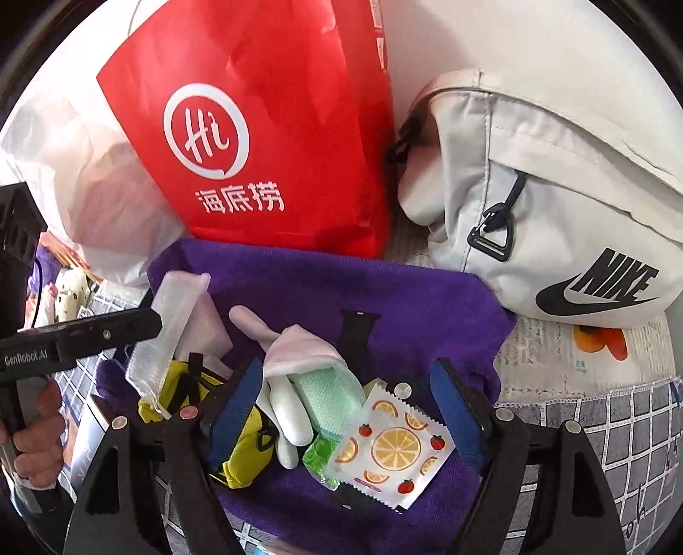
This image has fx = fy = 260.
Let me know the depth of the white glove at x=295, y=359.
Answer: About 14.0 centimeters
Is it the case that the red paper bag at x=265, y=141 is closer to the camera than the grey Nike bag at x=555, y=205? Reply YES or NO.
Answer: NO
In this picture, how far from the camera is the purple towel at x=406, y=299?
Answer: About 19.8 centimeters
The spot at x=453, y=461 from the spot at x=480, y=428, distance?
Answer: About 8.2 centimeters
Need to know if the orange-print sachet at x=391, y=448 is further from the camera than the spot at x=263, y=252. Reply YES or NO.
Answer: NO
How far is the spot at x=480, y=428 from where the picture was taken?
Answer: About 6.5 centimeters
